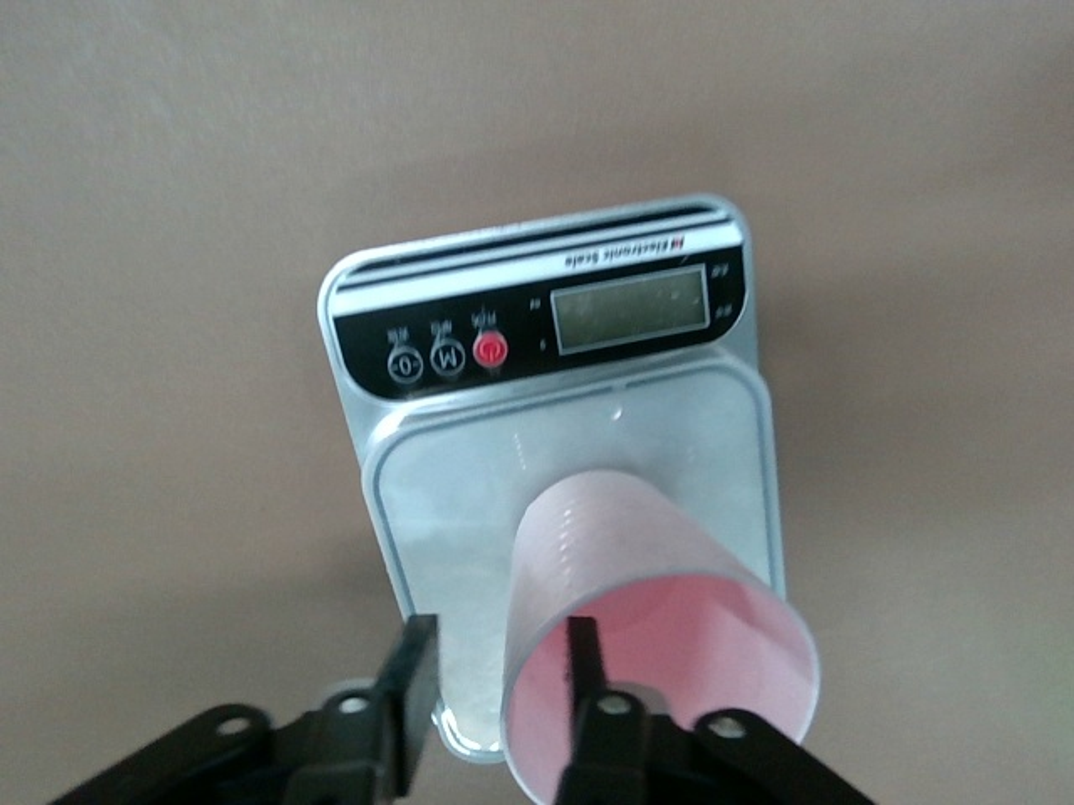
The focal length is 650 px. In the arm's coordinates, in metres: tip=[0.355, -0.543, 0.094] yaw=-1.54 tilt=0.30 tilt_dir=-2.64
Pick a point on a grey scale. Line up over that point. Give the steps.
Grey scale: at (554, 436)
Where the gripper would land: (501, 655)
Gap right in the image ≈ 0.026 m
Gap up in the image ≈ 0.028 m
Image right, in the arm's axes = (cos(yaw), sin(yaw)) = (cos(-1.54), sin(-1.54)) = (0.031, -1.000)
Image up, in the arm's axes = (-sin(yaw), cos(yaw)) = (1.000, 0.031)
Move = gap right × image right + gap up × image up = 0.026 × (0.031, -1.000) + 0.028 × (1.000, 0.031) = (0.029, -0.025) m
Goal = tip + move = (0.355, -0.543) + (0.029, -0.025) = (0.384, -0.568) m
Length of the move = √(0.029² + (-0.025)²) = 0.038 m
Lined up already (within 0.02 m)? 0.038 ≥ 0.02, so no
